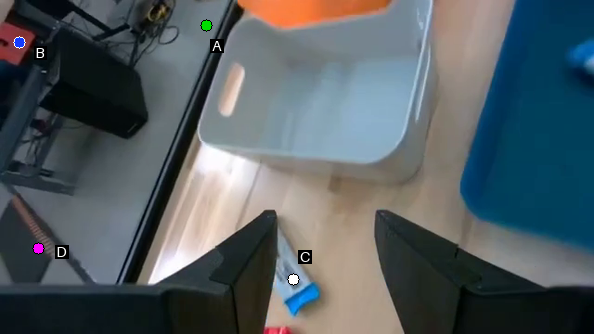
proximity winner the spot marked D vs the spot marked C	spot marked C
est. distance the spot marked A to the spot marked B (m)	1.34
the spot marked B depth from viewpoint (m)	2.14
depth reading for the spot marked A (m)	2.19
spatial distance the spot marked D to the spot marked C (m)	3.21
